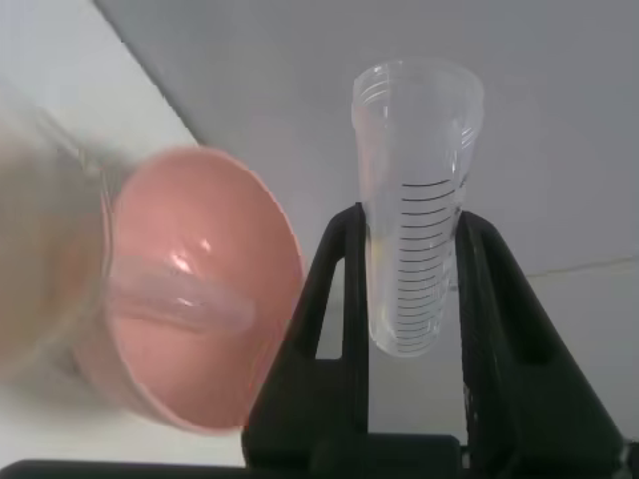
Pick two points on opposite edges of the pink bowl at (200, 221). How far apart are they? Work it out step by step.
Actual size ≈ 14.0 cm
Opposite edges: (158, 421), (233, 158)
Size in pixels = sqrt((233 - 158)^2 + (421 - 158)^2) = 273 px
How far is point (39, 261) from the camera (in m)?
0.210
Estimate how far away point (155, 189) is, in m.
0.224
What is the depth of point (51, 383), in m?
0.205
